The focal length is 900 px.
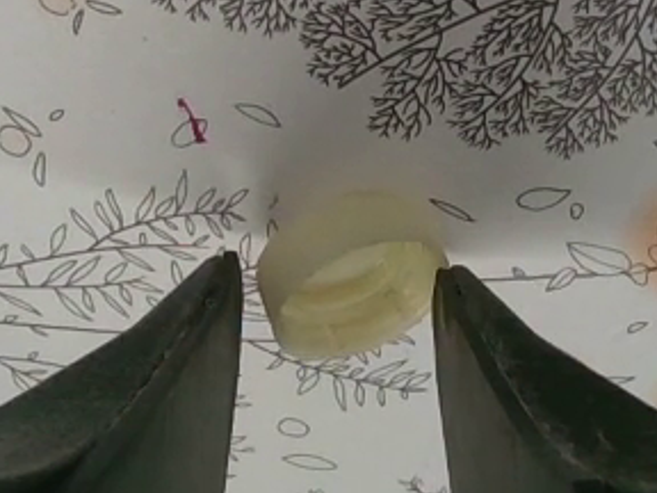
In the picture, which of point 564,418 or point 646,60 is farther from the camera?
point 646,60

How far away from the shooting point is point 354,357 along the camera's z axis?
0.579 feet

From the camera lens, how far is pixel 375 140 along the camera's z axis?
145 mm

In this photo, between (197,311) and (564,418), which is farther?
(197,311)

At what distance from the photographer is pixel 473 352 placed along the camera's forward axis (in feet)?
0.35

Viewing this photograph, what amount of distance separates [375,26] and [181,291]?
48 millimetres

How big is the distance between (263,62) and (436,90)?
0.090ft

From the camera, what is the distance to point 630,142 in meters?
0.14

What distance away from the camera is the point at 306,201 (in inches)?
6.07

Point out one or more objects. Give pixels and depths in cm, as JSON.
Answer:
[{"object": "pale yellow cap", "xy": [347, 272], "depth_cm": 15.4}]

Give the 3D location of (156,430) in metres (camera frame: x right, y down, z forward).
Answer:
(-0.016, 0.017, 0.085)

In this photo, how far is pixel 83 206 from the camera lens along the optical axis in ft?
0.52

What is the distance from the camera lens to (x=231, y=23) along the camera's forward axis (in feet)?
0.44

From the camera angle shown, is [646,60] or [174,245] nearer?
[646,60]

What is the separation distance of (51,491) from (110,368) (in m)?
0.04

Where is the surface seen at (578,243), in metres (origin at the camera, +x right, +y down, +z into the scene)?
(0.043, -0.001, 0.155)

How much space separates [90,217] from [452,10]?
7.4 cm

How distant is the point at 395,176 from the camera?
0.490ft
